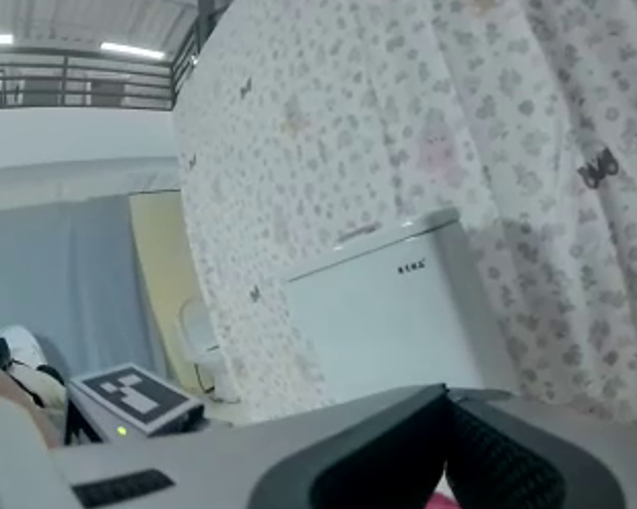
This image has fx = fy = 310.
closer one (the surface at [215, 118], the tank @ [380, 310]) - the tank @ [380, 310]
